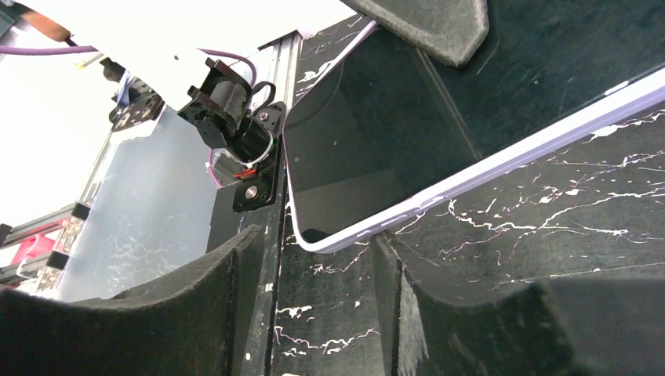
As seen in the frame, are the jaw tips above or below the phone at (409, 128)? below
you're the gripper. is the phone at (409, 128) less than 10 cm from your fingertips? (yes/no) yes
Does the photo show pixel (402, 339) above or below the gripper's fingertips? below
